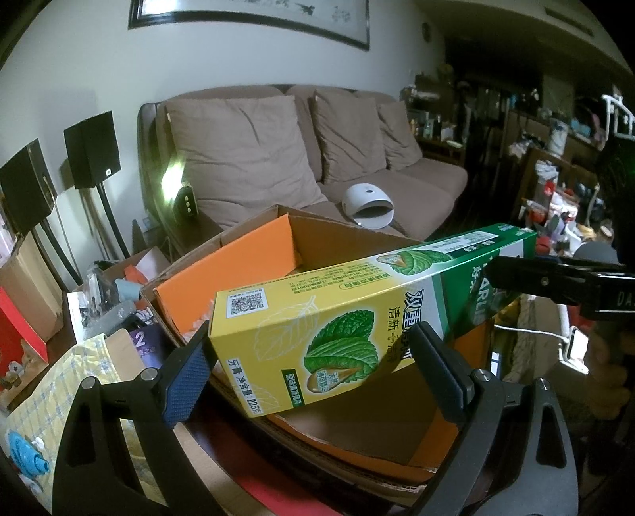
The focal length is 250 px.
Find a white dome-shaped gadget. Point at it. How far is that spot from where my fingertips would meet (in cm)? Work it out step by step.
Where the fingertips would meet: pixel (315, 319), depth ≈ 13.1 cm
White dome-shaped gadget: pixel (367, 203), depth ≈ 76.1 cm
Ahead = object depth - fingertip depth = 76.1 - 13.1 = 63.0 cm
Right of the fingertips ≈ 16.6 cm
Down from the fingertips ≈ -20.1 cm
Total distance = √(ahead² + right² + down²) = √(63.0² + 16.6² + (-20.1)²) = 68.2 cm
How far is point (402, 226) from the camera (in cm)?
84.5
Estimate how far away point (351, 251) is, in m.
0.34
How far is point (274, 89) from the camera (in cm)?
90.1
